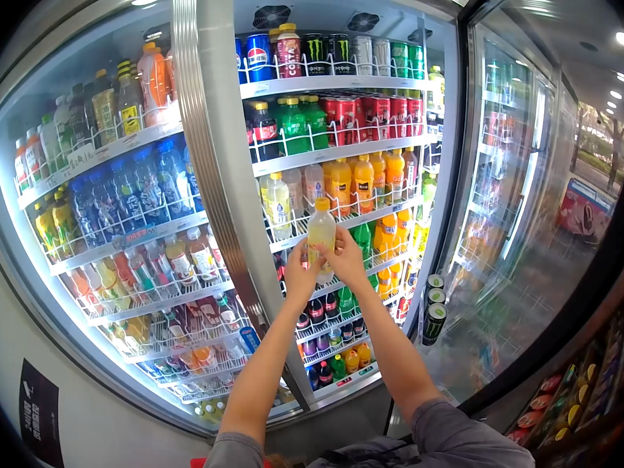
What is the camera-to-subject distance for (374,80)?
1.795 feet

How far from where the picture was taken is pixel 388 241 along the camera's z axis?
0.973 metres

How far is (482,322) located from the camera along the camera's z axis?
0.960 metres

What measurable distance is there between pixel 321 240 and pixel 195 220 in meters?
0.324

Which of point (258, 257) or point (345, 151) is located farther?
point (345, 151)

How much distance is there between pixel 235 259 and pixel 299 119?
0.381 metres

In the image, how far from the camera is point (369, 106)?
0.678 metres

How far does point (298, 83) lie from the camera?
0.487m

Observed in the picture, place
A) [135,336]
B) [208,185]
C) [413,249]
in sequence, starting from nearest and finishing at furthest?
[208,185] < [135,336] < [413,249]

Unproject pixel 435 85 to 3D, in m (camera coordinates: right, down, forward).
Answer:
(0.435, -0.532, 0.655)

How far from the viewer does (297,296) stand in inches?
17.45

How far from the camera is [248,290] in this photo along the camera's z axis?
1.675 ft

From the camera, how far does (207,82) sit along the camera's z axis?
1.059ft

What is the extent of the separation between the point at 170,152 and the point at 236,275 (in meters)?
0.343

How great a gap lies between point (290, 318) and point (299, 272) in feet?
0.307

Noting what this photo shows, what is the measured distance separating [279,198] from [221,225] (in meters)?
0.270

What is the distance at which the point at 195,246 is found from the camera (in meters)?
0.654

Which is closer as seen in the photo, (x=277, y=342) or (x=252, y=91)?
(x=277, y=342)

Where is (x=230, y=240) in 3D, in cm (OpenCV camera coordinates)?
(-15.2, 1.2, 43.5)

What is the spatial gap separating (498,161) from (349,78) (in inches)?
47.20

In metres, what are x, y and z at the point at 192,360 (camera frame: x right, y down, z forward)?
(-0.514, 0.537, 0.832)

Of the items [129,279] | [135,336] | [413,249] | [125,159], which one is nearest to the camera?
[125,159]
